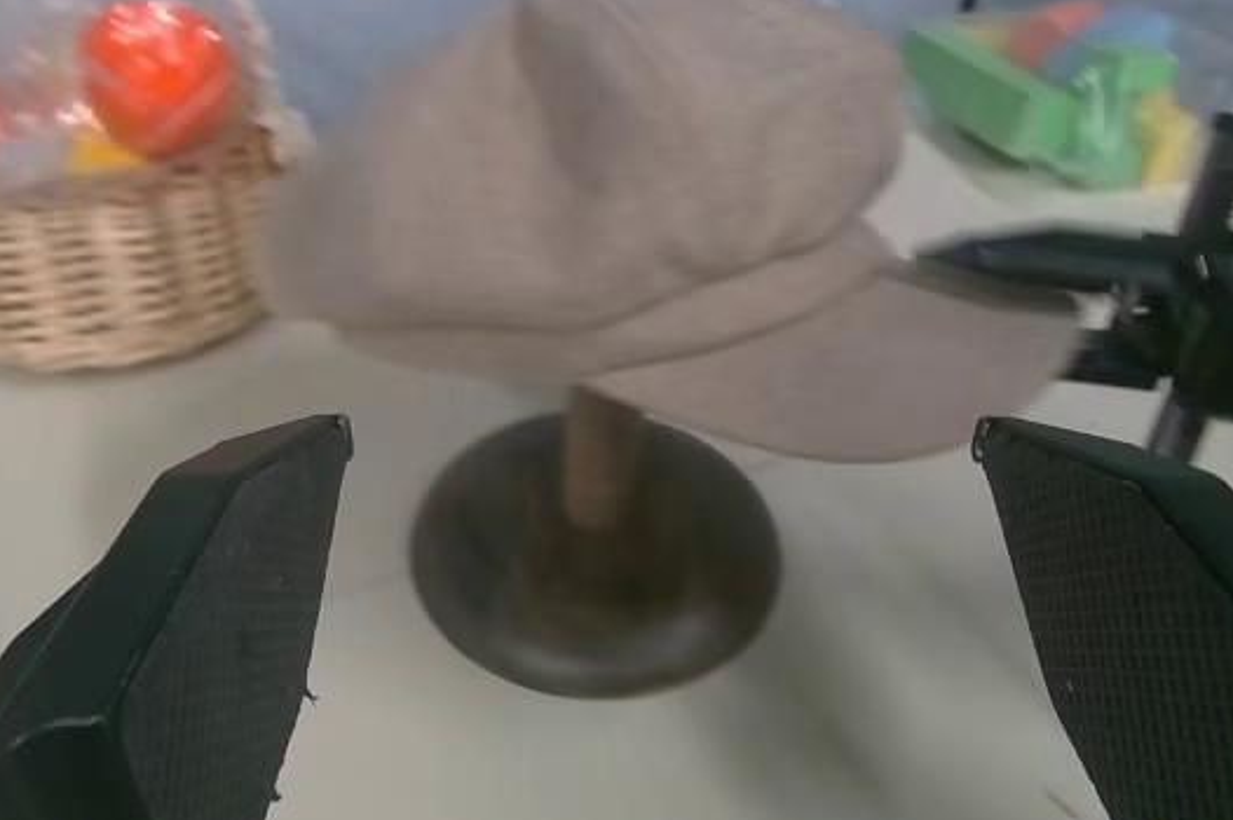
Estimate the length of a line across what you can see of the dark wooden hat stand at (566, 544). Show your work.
Physical size ≈ 14.5 cm
Endpoints: (429, 487), (763, 626)
Apparent size = sqrt((763 - 429)^2 + (626 - 487)^2) = 362 px
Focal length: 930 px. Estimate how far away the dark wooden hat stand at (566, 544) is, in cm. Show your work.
Distance from the camera = focal length * physical size / apparent size = 930 * 14.5 / 362 = 37.3 cm
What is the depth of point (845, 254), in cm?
24.9
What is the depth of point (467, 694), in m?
0.330
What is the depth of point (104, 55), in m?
0.430
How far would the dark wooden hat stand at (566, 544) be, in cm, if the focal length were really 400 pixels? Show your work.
Distance from the camera = focal length * physical size / apparent size = 400 * 14.5 / 362 = 16.0 cm
